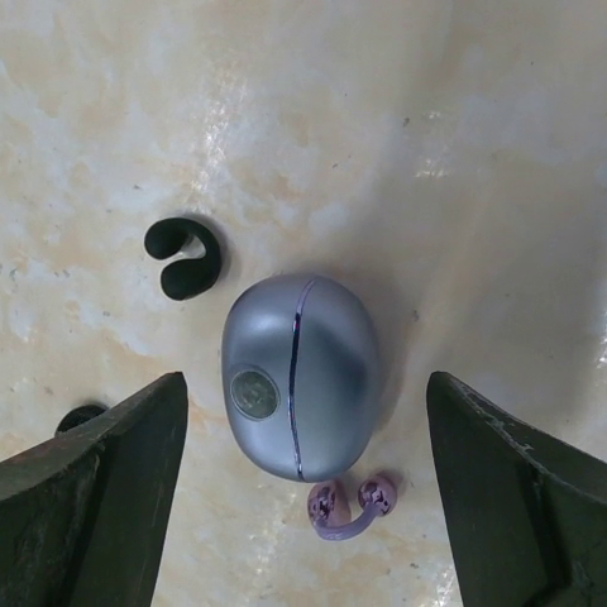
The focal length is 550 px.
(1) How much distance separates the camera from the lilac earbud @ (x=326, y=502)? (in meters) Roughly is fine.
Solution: 0.18
